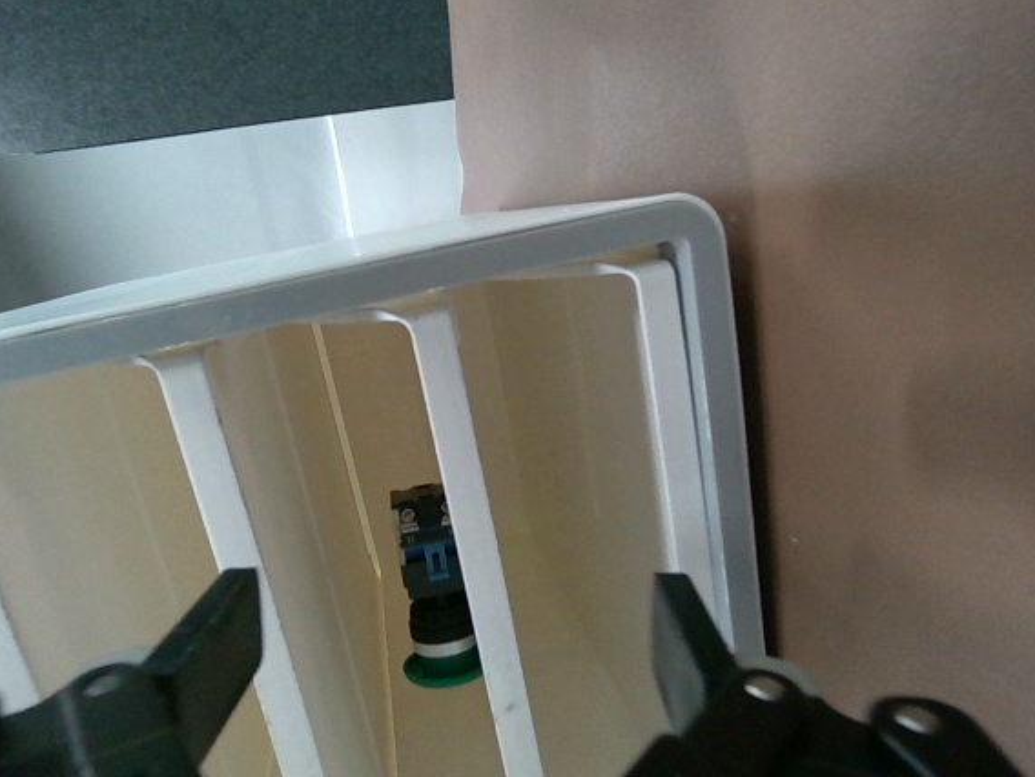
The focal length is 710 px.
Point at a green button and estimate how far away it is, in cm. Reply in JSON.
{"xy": [434, 615], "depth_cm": 29.0}
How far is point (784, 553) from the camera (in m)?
0.219
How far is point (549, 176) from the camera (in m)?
0.380
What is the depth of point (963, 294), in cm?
13.6
